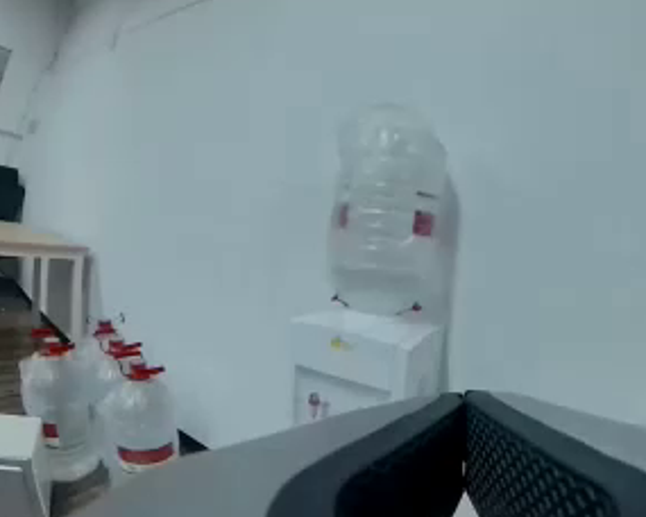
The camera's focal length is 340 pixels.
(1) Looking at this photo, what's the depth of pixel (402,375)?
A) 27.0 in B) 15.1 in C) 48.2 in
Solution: A)
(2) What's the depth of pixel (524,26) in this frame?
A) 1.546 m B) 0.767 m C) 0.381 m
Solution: B)
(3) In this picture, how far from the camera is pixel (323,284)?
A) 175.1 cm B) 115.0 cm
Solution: B)
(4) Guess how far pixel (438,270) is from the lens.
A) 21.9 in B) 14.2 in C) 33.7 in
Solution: C)
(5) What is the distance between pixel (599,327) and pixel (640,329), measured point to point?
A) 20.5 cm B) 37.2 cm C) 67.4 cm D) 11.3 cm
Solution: D)
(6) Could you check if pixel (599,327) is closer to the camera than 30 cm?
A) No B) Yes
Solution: A)
